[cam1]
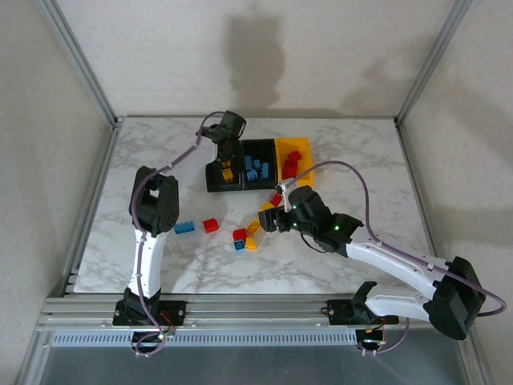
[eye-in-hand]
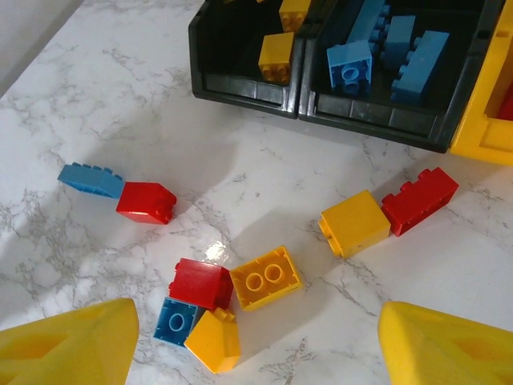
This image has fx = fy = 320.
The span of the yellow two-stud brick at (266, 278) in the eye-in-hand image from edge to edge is 0.03 meters.
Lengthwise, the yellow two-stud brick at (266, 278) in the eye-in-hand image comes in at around 0.05 meters.
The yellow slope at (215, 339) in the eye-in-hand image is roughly 0.04 meters across.
